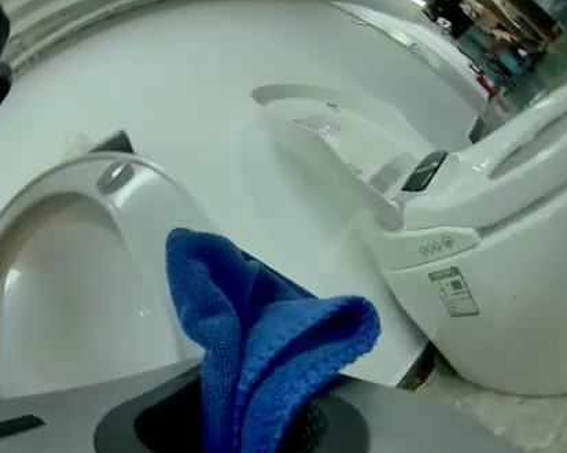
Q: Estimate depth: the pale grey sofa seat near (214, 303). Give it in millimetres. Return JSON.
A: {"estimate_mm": null}
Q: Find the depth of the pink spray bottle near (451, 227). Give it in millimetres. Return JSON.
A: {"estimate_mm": null}
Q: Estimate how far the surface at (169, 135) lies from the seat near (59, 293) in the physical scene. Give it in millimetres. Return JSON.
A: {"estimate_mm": 623}
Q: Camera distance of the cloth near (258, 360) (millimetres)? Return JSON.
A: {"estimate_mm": 67}
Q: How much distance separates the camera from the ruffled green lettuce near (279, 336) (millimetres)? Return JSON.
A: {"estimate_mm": null}
